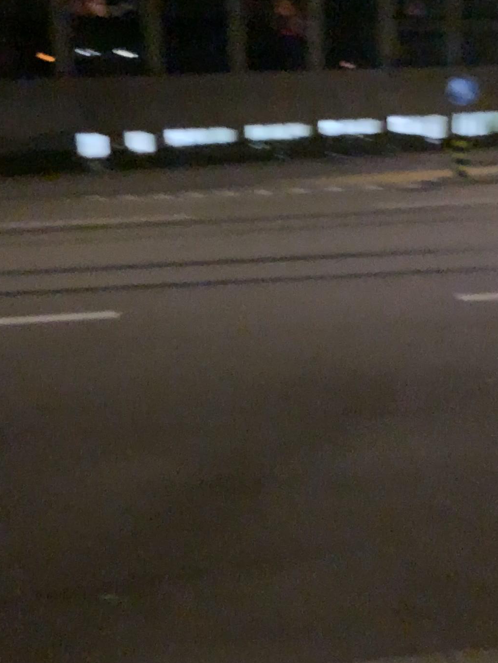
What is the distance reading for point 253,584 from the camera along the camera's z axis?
287 cm

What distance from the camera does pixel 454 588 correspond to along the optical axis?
278 cm

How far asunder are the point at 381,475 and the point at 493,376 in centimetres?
133

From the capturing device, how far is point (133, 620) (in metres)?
2.71

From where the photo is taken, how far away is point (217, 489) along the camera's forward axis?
358 centimetres

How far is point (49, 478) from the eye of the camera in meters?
3.76

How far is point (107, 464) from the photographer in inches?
153

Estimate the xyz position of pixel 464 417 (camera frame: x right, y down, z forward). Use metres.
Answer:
(1.14, 0.45, 4.14)

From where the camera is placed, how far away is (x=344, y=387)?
15.0 feet

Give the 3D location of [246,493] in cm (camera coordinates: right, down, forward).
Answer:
(-1, 73, 353)

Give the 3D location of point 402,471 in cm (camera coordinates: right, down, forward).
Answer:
(71, 65, 362)

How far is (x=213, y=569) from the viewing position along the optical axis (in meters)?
2.97

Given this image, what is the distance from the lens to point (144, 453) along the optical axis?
156 inches
